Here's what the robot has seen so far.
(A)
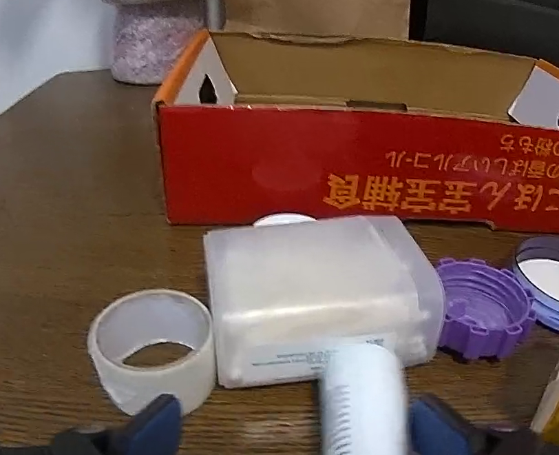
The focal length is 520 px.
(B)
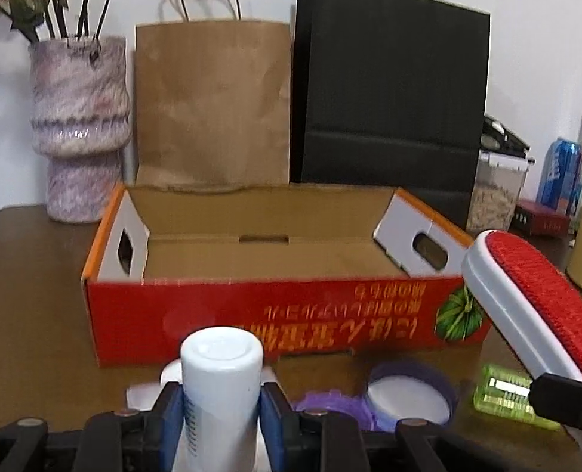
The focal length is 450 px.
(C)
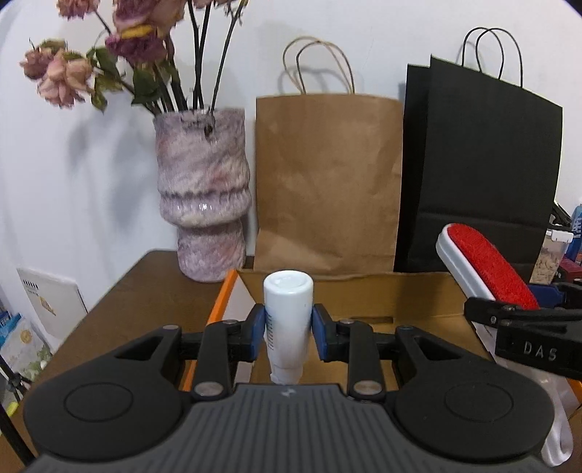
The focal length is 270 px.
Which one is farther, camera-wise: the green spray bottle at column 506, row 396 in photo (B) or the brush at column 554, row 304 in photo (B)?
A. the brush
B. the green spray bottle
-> B
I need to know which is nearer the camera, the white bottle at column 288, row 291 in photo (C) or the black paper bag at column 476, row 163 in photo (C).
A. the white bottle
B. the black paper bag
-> A
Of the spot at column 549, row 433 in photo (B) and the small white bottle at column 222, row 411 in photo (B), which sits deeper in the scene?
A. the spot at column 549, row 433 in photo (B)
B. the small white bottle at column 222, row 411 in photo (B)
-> A
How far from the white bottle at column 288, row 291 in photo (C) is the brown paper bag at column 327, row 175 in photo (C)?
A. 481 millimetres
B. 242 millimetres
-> B
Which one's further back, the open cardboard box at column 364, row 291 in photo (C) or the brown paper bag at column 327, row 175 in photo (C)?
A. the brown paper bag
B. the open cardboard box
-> A
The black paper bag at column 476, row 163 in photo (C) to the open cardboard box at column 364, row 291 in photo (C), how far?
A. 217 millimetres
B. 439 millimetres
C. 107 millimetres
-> A
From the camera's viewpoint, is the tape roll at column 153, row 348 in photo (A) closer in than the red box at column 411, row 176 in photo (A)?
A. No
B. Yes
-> B
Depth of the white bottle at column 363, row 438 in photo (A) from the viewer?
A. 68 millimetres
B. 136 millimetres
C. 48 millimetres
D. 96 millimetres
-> B
